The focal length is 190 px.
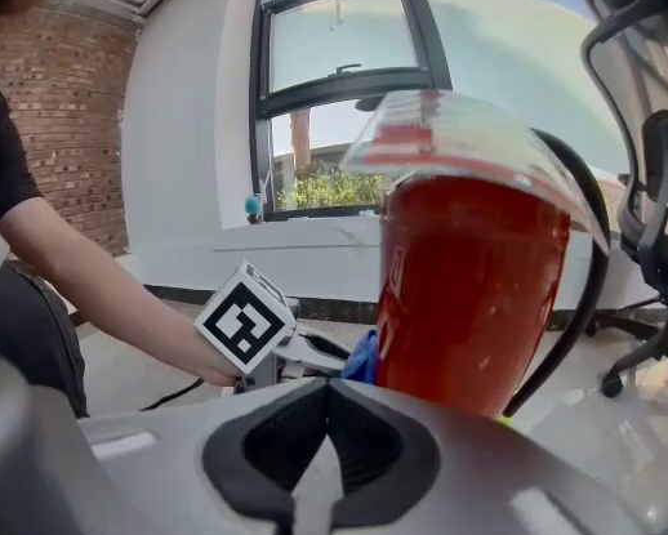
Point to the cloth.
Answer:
(361, 356)

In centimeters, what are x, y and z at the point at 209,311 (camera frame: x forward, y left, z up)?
(14.5, 10.5, -3.6)

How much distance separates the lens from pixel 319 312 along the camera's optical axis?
73.5 cm

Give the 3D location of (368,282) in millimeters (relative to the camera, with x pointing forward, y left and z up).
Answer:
(660, -117, -52)

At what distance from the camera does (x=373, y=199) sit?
3.092 ft

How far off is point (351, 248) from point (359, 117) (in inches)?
28.50

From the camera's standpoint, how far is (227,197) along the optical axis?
801 mm

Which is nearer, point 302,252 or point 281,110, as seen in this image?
point 302,252

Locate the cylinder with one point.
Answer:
(468, 290)

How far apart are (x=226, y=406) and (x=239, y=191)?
1009mm

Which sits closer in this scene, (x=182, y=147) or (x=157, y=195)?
(x=182, y=147)

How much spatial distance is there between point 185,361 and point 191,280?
979 mm

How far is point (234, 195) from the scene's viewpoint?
2.757ft

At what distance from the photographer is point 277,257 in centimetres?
73.0

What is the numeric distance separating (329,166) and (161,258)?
112.3 cm

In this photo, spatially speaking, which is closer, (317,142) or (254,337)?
(254,337)

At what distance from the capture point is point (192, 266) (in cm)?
88.4

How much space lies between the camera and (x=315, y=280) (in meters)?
0.710

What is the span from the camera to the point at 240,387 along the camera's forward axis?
0.176 m
